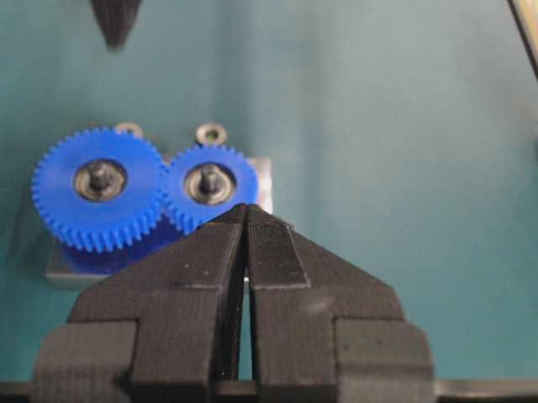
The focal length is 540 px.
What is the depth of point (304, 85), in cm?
49.4
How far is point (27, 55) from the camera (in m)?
0.48
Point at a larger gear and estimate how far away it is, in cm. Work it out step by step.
Pixel: (96, 220)
Edges: (32, 182), (161, 197)
Apparent size = √((161 - 32)² + (197 - 182)²) = 130 px
Physical size ≈ 8.3 cm
Distance = focal length · physical size / apparent size = 540 · 8.3 / 130 = 34.5 cm
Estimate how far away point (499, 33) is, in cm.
55.7
